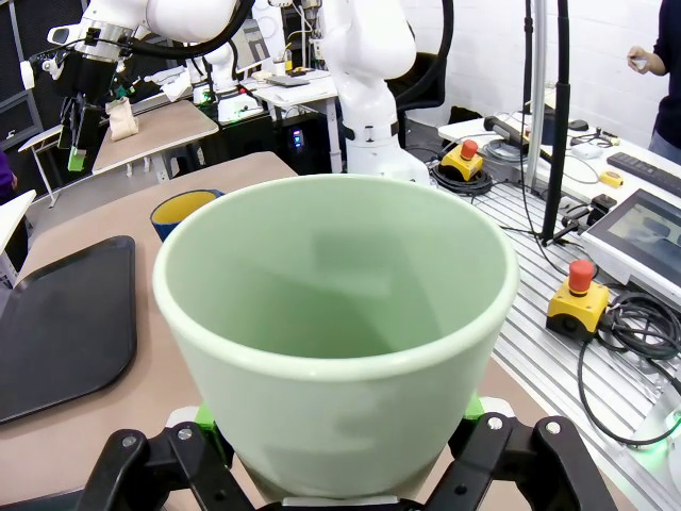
depth from camera for pixel (80, 361)
371 millimetres
How far is pixel (105, 240) beyond pixel (355, 470) as seen from the camera?
498 millimetres
i need the depth for pixel (43, 174)
3126 millimetres
With pixel (389, 440) as zero, what's the depth of pixel (116, 144)?
1589 millimetres
Report the depth value at pixel (210, 33).
436 millimetres
